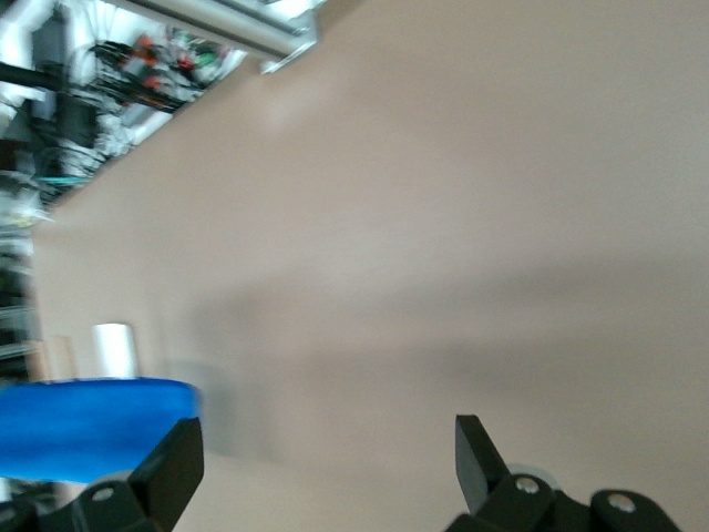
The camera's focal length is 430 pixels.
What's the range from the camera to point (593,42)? Roughly 30.3 centimeters
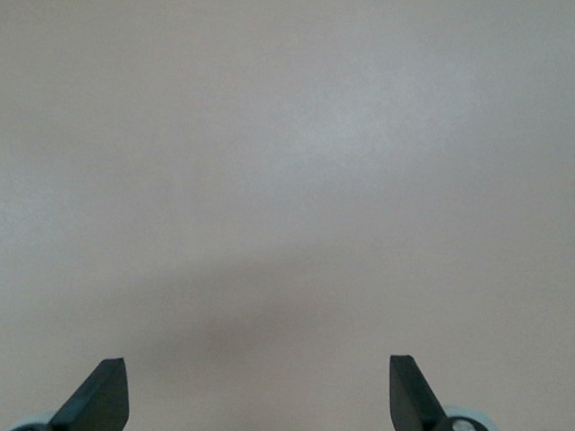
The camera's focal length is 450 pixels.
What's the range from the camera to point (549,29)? Roughly 63.0 centimeters
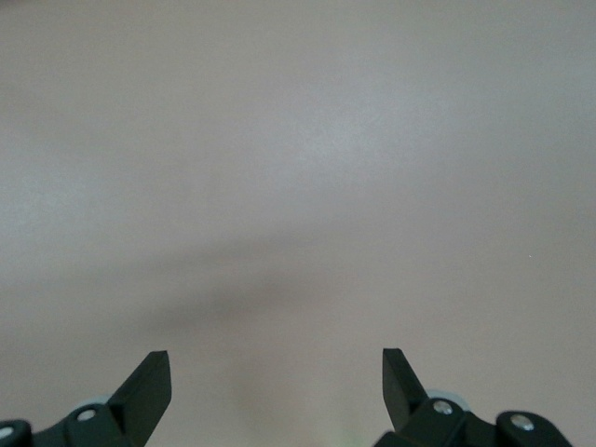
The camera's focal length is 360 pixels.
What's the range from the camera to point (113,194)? Roughly 63.1 centimeters
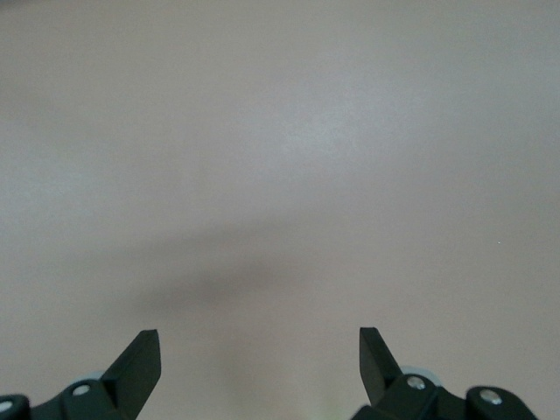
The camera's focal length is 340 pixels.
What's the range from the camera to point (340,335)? Roughly 65.9 centimeters
